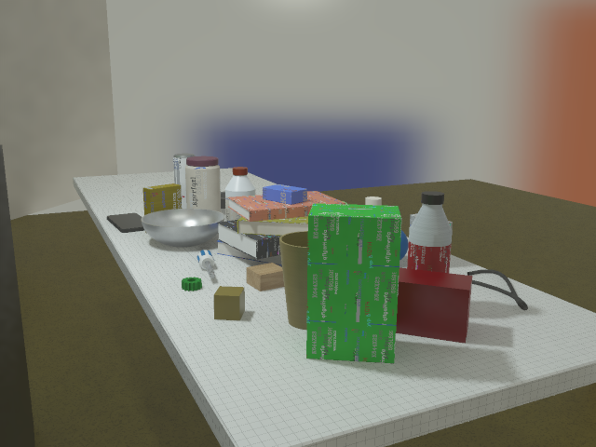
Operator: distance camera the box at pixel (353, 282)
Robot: approx. 0.644 metres
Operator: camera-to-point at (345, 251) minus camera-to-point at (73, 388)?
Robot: approx. -1.617 metres
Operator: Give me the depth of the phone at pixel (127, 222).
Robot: approx. 1.269 metres
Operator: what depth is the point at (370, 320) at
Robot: approx. 0.652 metres
